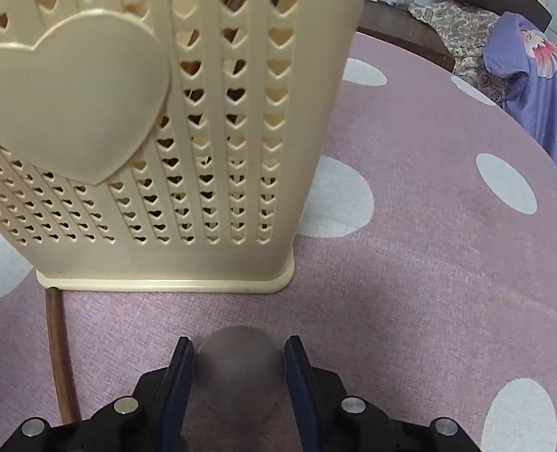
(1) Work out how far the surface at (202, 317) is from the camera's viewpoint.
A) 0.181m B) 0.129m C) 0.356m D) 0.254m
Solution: B
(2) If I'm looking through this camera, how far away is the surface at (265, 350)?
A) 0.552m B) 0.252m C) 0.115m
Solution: C
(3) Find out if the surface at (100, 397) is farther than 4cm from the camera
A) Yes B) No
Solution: A
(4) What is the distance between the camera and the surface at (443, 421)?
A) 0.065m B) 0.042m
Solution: A
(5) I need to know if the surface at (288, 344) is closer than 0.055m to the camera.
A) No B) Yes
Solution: A
